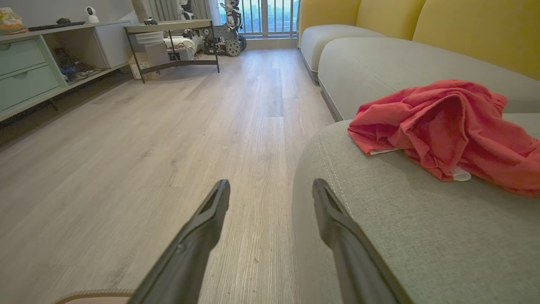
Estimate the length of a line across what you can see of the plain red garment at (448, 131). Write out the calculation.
Real span: about 10.8 cm
Endpoints: (440, 179), (457, 80)
Span in the image = sqrt((457 - 440)^2 + (179 - 80)^2) = 100 px
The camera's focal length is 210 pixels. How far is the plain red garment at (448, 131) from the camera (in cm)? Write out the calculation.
Distance = focal length * real span / span in the image = 210 * 10.8 / 100 = 22.7 cm
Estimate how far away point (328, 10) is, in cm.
231.4
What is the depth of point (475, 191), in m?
0.212
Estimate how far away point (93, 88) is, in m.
1.933
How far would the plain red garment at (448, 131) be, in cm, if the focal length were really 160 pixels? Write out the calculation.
Distance = focal length * real span / span in the image = 160 * 10.8 / 100 = 17.3 cm
